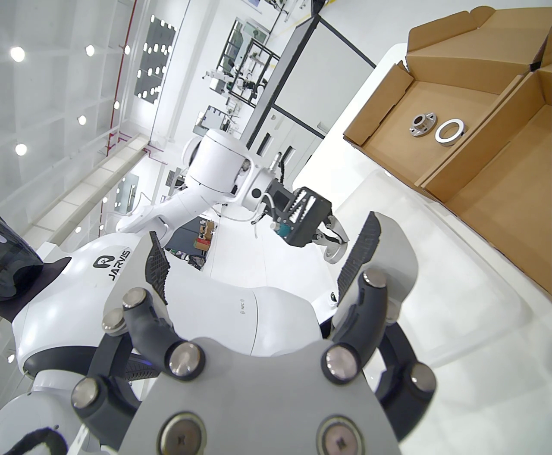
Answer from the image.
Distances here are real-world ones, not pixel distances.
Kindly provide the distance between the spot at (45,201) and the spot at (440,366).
6.54 m
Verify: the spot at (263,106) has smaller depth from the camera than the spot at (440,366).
no
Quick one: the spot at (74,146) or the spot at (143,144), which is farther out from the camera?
the spot at (143,144)
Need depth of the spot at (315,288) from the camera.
1.70 m
